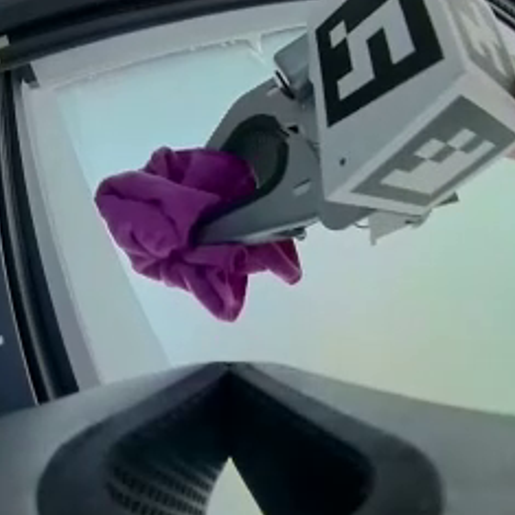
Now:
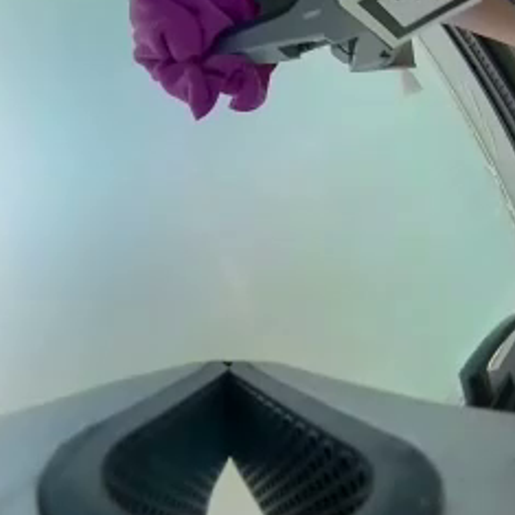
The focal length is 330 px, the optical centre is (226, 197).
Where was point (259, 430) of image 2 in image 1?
on the gripper
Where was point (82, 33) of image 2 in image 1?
hidden
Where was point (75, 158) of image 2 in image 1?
hidden
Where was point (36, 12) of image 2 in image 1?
hidden
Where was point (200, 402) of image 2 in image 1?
on the gripper
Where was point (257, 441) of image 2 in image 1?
on the gripper
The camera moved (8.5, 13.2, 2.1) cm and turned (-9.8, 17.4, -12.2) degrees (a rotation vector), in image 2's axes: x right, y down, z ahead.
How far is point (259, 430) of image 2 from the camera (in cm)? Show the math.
Match in image 1: it moves with the camera, so can't triangulate
Depth by eye ≈ 8.6 cm
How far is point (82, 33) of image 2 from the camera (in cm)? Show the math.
Match in image 1: hidden, so can't triangulate
Depth by eye ≈ 23.6 cm
